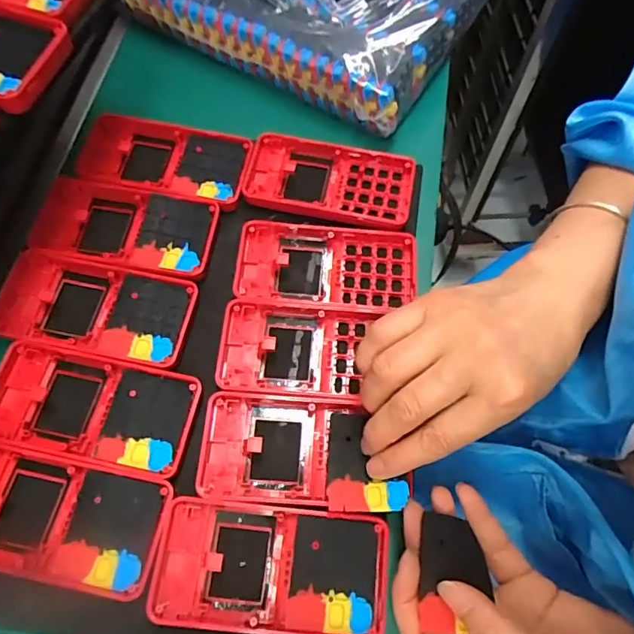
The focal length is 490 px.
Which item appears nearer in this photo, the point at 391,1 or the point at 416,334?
the point at 416,334

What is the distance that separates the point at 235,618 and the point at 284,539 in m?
0.045

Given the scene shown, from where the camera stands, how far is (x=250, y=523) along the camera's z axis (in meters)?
0.280

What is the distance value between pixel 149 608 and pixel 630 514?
27.3cm

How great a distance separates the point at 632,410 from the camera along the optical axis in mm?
242

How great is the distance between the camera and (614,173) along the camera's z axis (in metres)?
0.326

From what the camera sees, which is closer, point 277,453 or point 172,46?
point 277,453

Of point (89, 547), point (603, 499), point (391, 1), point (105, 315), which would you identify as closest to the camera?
point (89, 547)

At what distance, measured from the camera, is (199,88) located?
1.479 feet

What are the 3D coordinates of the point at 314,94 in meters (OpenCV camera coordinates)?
(-0.002, -0.184, 0.411)

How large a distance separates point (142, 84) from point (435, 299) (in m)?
0.342

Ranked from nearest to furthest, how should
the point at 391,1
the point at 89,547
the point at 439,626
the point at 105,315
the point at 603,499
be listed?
the point at 439,626 < the point at 89,547 < the point at 603,499 < the point at 105,315 < the point at 391,1

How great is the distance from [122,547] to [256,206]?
0.782ft

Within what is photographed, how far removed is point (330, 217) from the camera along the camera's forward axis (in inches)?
14.18

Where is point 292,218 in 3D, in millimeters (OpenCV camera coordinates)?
(-18, -73, 371)

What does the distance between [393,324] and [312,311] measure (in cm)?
8.0

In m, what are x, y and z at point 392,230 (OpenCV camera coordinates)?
(0.054, -0.062, 0.355)

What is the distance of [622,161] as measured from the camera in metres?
0.326

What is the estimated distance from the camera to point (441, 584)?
23.9 cm

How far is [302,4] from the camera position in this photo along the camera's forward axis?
41.1cm

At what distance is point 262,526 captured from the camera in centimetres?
27.9

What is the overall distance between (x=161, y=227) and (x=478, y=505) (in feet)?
0.889

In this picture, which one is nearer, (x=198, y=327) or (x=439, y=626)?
(x=439, y=626)
